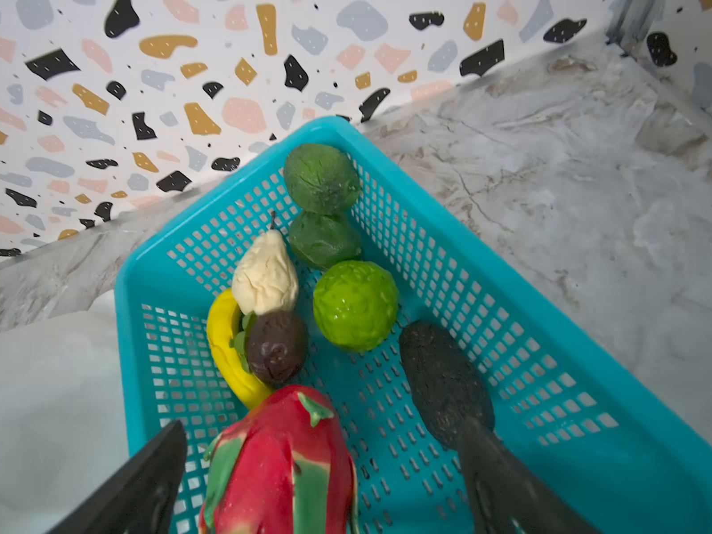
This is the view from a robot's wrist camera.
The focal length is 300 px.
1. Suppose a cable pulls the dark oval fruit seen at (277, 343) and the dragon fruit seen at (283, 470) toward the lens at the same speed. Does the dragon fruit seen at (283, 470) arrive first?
yes
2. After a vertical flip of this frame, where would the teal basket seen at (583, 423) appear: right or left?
right
